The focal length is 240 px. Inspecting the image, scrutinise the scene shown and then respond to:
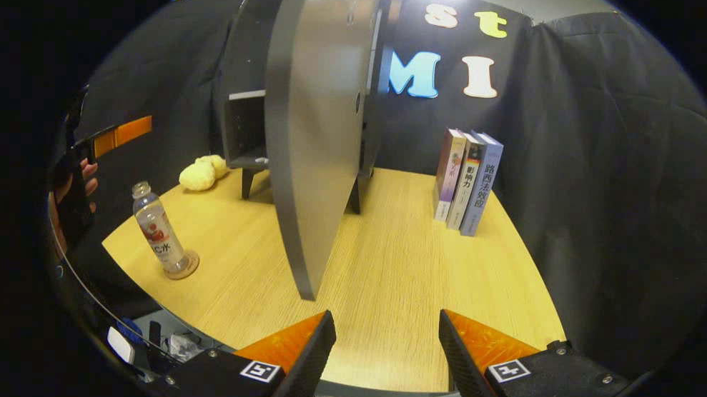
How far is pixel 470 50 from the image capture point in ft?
2.661

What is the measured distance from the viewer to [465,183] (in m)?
0.434

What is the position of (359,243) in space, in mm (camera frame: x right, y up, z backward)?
(10, -100, -447)

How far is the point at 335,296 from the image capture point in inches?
12.74

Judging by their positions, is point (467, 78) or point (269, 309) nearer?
point (269, 309)

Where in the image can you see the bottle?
[159,232]

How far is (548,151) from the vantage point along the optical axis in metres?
0.680

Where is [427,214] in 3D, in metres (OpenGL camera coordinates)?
(0.181, -0.044, -0.545)

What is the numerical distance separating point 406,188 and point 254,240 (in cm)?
45.1

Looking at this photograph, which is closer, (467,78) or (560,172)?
(560,172)

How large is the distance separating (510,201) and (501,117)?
0.471 metres

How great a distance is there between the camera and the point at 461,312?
0.283 m

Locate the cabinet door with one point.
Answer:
(312,128)

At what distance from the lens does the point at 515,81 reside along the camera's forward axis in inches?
31.18

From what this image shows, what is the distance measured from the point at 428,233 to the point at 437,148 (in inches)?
25.75

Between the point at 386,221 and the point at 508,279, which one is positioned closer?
the point at 508,279

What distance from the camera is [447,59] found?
0.856m

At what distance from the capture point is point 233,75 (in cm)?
43.3

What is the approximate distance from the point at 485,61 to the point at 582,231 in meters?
0.998

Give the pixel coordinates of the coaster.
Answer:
(192, 263)
